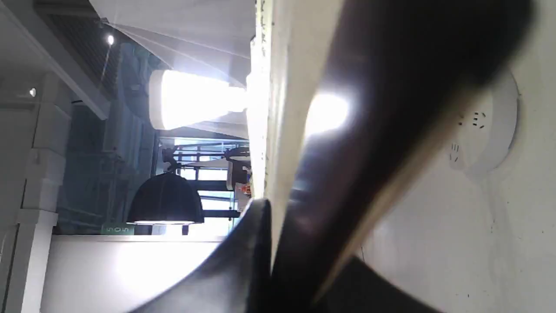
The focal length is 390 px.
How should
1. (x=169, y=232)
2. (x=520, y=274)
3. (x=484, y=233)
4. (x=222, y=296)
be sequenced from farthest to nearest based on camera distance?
(x=169, y=232)
(x=484, y=233)
(x=520, y=274)
(x=222, y=296)

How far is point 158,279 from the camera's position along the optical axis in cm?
441.2

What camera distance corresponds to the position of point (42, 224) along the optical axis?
4229 mm

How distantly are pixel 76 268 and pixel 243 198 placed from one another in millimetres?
2329

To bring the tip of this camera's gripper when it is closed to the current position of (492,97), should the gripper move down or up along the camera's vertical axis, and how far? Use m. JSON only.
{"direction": "up", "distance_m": 0.071}

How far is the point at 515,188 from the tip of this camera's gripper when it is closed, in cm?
41.0

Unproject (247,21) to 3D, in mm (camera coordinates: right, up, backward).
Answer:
(-169, 549, -1911)

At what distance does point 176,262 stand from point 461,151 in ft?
14.907

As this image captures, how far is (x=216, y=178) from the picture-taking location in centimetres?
498.9

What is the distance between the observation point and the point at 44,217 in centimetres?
423.9

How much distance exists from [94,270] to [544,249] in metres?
4.931

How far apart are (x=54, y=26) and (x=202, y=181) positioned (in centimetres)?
233.1

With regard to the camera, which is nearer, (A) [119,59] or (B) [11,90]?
(B) [11,90]

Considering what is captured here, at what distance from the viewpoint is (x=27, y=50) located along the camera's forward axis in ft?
12.817

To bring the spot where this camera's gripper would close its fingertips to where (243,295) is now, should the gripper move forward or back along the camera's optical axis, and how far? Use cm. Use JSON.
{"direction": "back", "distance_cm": 5.5}

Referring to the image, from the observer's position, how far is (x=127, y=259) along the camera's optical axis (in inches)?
179.83

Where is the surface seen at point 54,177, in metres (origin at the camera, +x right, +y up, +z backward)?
(-2.558, -0.476, -4.464)

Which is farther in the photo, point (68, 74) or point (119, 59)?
point (119, 59)

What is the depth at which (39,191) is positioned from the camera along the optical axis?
4.216 metres

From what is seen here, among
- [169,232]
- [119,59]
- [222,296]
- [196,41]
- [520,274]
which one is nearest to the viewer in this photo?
[222,296]

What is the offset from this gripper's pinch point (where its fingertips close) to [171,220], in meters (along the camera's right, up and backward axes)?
(-1.152, -0.857, -3.986)

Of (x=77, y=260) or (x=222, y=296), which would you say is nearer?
(x=222, y=296)

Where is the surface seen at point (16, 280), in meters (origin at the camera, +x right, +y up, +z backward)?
(-2.666, -1.452, -3.966)

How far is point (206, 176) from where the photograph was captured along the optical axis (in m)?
4.986

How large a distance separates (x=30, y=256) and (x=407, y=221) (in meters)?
4.465

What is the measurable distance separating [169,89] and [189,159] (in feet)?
15.422

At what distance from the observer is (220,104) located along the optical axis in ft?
1.364
